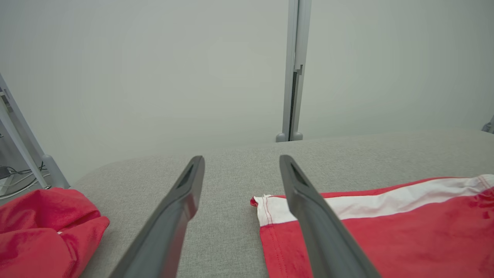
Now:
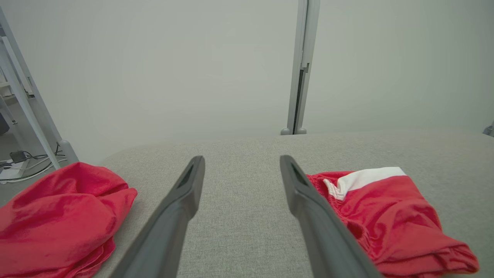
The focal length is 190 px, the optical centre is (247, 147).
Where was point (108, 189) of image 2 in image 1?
[75, 219]
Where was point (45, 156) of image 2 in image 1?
[30, 171]
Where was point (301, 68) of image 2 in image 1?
[295, 71]
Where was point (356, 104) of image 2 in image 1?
[352, 105]
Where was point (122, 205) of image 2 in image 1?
[88, 241]
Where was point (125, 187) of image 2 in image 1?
[95, 215]
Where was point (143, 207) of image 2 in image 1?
[118, 238]
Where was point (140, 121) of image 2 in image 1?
[127, 132]
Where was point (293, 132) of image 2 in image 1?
[289, 137]
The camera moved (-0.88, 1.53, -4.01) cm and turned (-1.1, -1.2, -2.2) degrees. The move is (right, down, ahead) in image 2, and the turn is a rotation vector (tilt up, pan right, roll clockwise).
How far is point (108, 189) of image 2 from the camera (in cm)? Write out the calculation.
Same point in image 1: (75, 219)
Lens distortion: too large to triangulate
Estimated depth ≈ 26.8 cm
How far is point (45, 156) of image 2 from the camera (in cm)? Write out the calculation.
Same point in image 1: (30, 171)
Lens distortion: too large to triangulate
Estimated depth ≈ 113.0 cm
